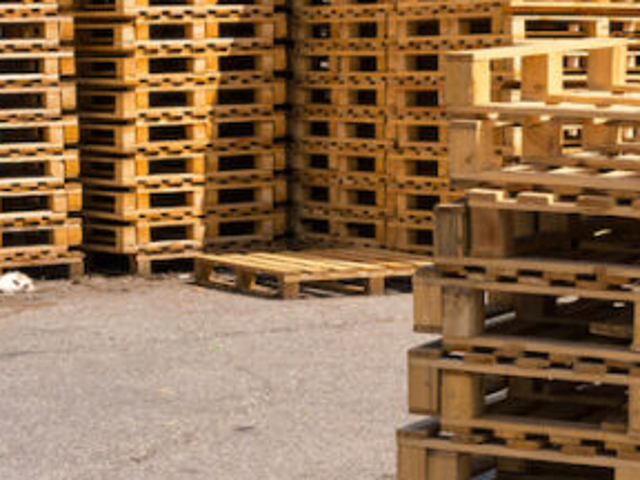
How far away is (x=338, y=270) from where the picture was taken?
15.1 m

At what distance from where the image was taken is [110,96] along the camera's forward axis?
16.3 metres

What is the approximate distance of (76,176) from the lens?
15866 mm

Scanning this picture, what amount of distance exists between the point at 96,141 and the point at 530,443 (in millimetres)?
9674

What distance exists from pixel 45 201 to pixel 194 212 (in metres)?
1.13

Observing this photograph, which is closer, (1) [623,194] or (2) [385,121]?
(1) [623,194]

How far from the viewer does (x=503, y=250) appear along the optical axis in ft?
23.9

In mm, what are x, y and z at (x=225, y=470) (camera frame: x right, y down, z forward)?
(-435, 1065, 10035)

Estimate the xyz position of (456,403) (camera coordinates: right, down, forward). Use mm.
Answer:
(466, 557, 7324)

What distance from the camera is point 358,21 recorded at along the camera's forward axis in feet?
53.2

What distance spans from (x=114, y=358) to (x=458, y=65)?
5796 millimetres

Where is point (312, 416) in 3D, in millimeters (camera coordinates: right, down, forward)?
(-39, 910, 11125)

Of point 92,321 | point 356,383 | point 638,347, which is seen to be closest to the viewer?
point 638,347

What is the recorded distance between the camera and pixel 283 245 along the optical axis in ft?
55.3

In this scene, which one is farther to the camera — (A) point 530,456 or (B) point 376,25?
(B) point 376,25

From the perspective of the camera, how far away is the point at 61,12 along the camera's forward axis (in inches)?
622

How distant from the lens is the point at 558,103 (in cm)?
754

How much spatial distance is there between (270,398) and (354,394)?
0.47 m

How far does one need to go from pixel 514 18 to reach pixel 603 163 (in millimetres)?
7587

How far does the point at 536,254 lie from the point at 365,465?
9.01 ft

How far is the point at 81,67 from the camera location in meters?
16.6

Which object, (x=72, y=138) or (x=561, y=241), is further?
(x=72, y=138)

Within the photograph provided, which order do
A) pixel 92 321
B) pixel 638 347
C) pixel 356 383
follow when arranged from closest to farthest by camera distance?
1. pixel 638 347
2. pixel 356 383
3. pixel 92 321
